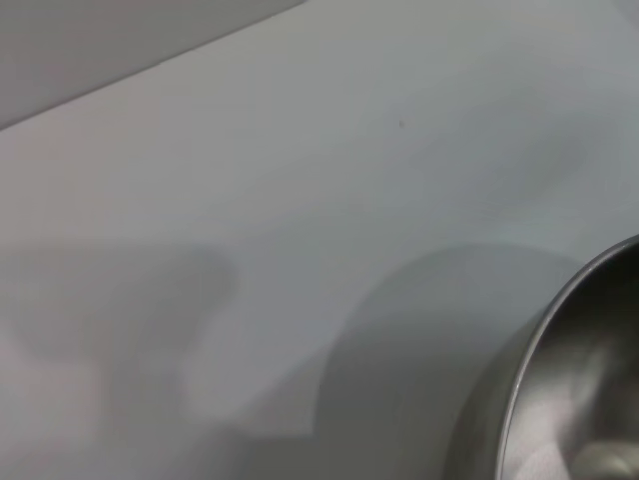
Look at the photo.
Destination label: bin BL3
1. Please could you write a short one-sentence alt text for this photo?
A rounded metal vessel, partly in frame, casts a shadow on a pale surface.
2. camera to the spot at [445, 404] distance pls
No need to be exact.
28 cm
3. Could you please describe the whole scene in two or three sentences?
A plain, pale surface fills most of the view, with soft grey shadows falling across it. Part of a round, shiny metal container with a thin rim is visible in the lower right corner. A dark line crosses the upper left corner, marking an edge or seam.
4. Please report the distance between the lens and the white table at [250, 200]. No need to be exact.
31 cm
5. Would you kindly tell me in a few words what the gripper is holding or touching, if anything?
Nothing that can be seen
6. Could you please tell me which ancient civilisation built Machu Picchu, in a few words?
The Inca civilisation
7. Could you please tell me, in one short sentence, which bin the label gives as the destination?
The destination is bin BL3.
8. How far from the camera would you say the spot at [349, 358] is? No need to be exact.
29 cm
